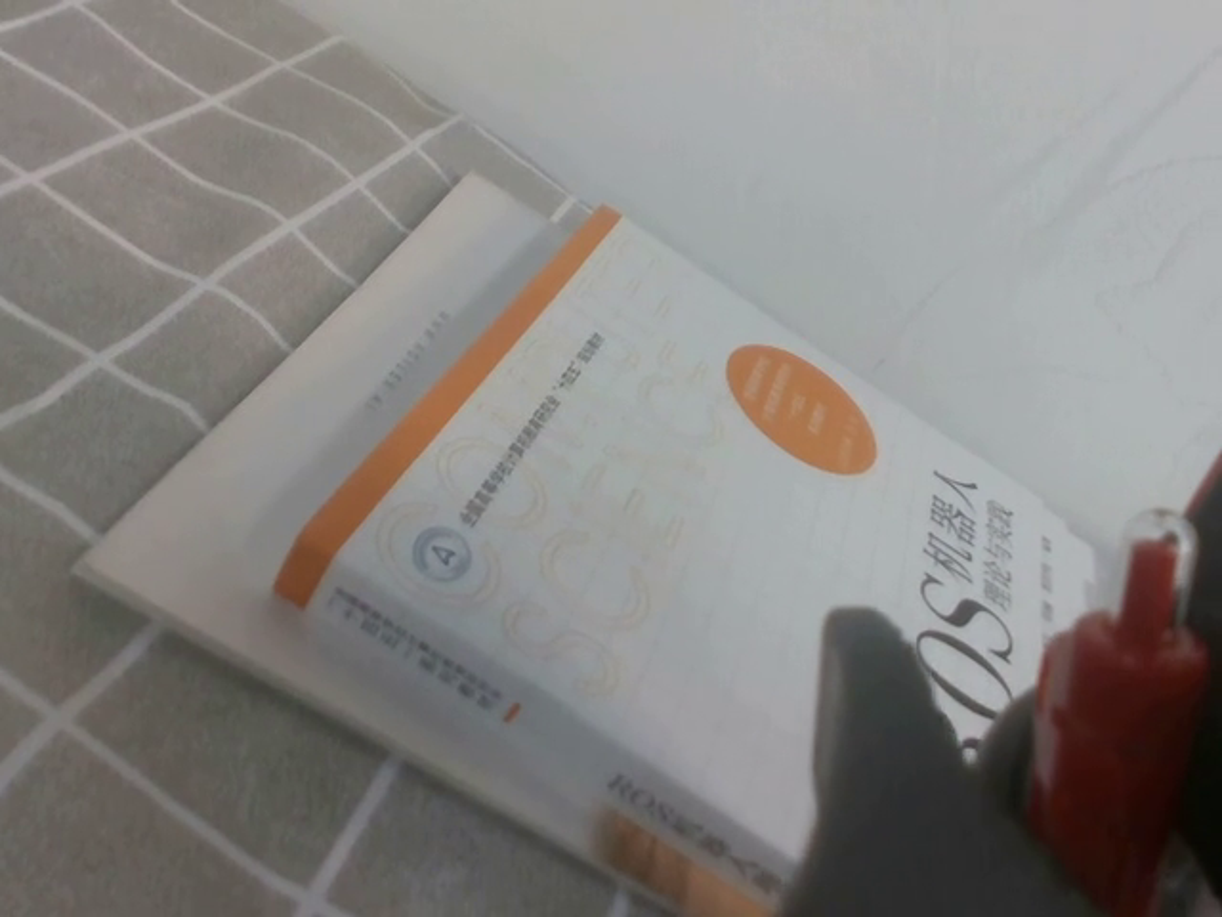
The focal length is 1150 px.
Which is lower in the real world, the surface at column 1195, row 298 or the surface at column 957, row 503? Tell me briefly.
The one that's lower is the surface at column 957, row 503.
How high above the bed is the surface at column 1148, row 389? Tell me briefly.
Relative to the bed, the height of the surface at column 1148, row 389 is 45 millimetres.
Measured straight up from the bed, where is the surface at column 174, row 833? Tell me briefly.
Measured up from the bed, the surface at column 174, row 833 is at 0 millimetres.
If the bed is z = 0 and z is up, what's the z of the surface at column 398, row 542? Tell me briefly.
The surface at column 398, row 542 is 16 millimetres above the bed.
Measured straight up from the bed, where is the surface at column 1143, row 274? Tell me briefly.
Relative to the bed, the height of the surface at column 1143, row 274 is 76 millimetres.
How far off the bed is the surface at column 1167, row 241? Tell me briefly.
The surface at column 1167, row 241 is 89 millimetres above the bed.
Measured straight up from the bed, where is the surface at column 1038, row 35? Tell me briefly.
Measured up from the bed, the surface at column 1038, row 35 is at 119 millimetres.
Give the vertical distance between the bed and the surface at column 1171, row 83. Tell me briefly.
Measured up from the bed, the surface at column 1171, row 83 is at 128 millimetres.
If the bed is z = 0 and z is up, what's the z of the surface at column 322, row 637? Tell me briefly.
The surface at column 322, row 637 is 0 millimetres above the bed.
